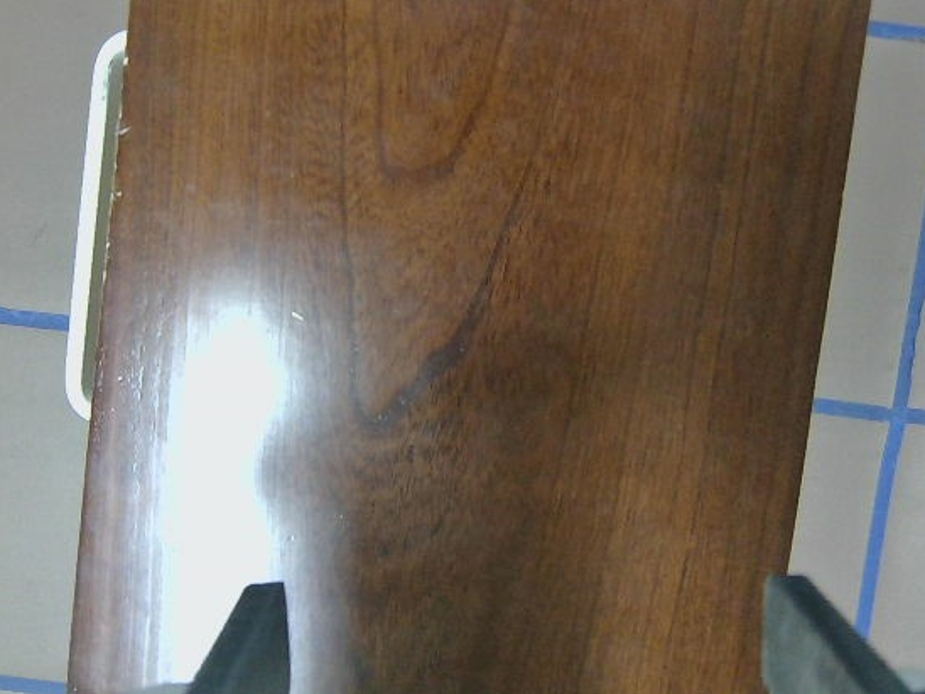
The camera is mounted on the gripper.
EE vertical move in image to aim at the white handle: up
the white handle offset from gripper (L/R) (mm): 173 to the left
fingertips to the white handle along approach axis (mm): 202
